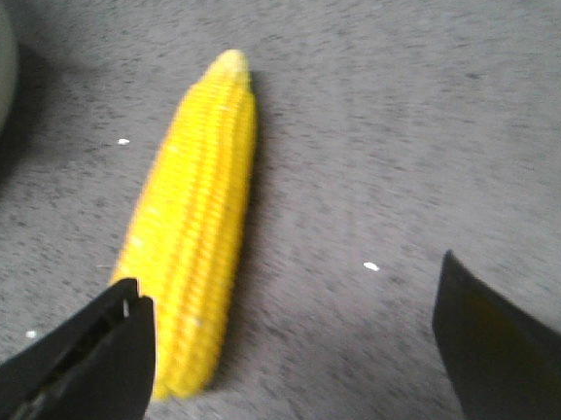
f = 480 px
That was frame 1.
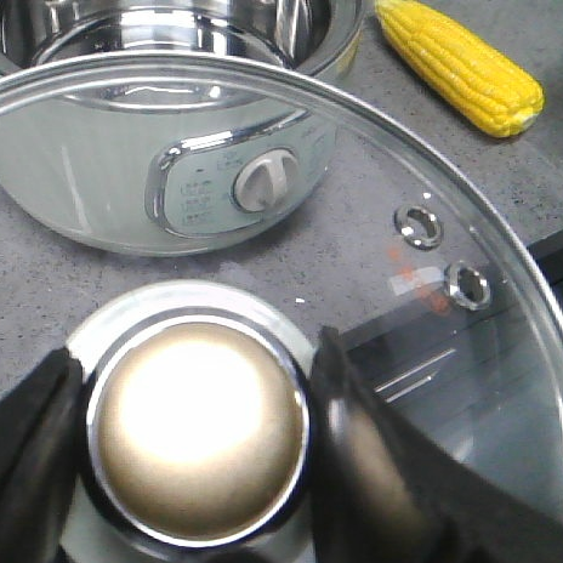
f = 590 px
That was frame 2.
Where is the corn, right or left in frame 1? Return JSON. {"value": "left"}
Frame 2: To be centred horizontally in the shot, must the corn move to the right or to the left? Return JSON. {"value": "left"}
